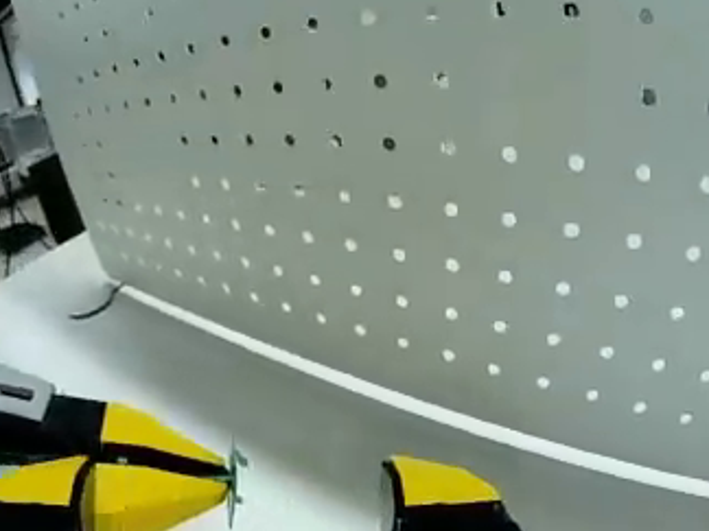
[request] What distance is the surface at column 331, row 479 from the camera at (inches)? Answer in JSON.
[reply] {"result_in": 9}
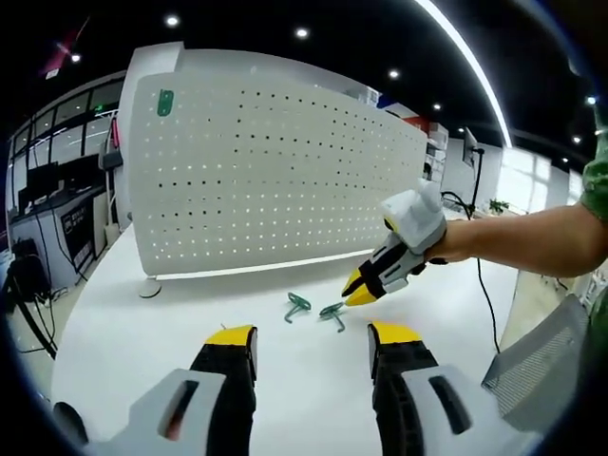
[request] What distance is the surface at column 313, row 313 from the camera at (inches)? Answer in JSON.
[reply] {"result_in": 12}
